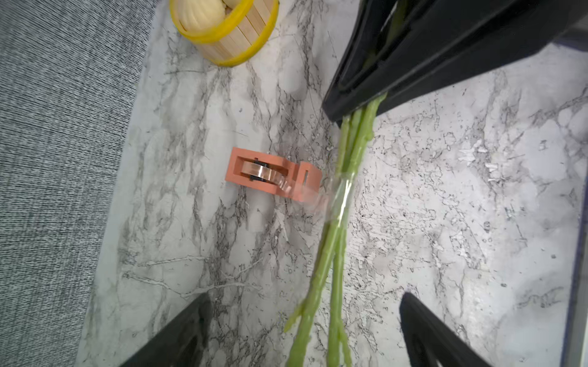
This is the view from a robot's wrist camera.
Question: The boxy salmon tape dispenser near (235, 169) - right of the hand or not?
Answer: no

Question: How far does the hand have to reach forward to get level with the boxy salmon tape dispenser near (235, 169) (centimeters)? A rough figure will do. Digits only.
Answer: 18

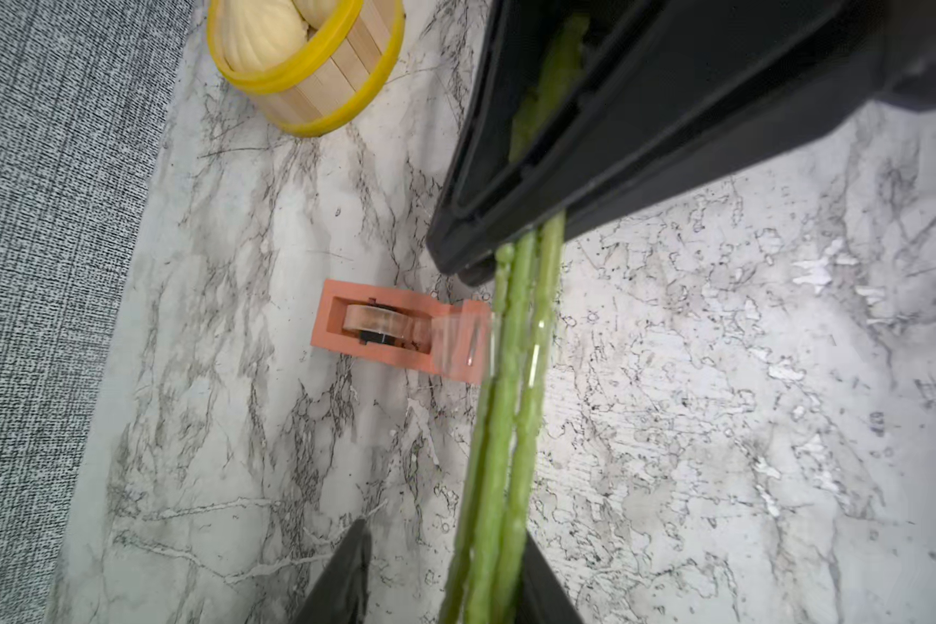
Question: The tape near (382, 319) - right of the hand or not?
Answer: no

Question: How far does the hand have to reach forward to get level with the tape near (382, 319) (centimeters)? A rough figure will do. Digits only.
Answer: 13

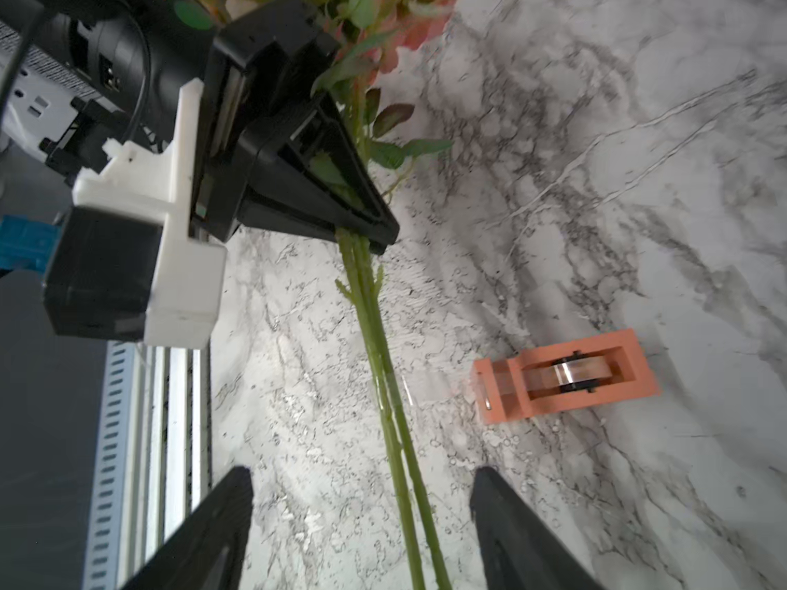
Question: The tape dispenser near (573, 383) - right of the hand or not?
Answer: yes

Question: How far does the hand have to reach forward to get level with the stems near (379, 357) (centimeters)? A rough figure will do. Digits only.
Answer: 8

